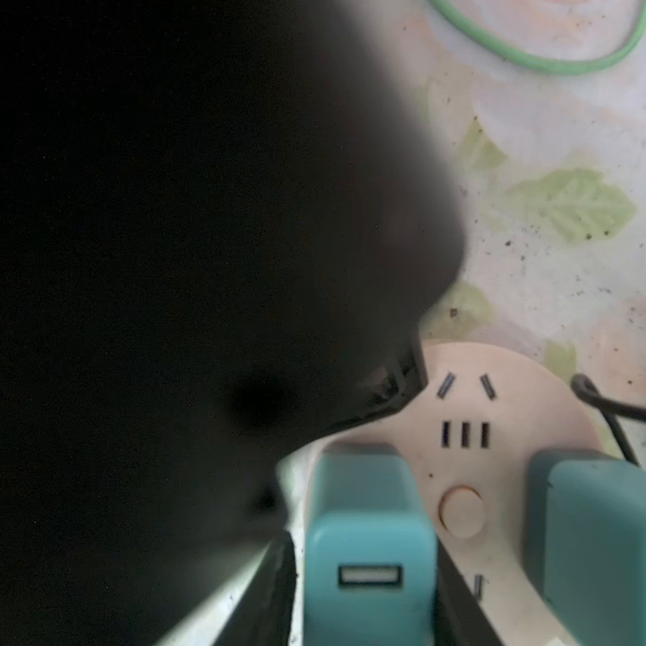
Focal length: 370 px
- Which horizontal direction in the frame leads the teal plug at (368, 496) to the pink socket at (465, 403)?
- Right.
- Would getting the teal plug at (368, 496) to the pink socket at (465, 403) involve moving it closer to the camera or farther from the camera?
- Farther.
